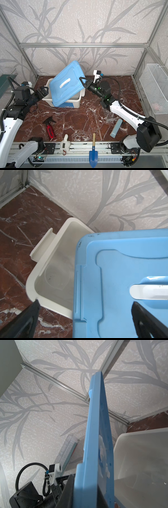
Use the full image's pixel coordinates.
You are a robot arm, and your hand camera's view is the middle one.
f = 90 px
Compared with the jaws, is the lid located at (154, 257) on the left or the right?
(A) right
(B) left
(A) right
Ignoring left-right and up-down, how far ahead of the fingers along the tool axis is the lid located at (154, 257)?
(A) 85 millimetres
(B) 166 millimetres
(A) 85 millimetres
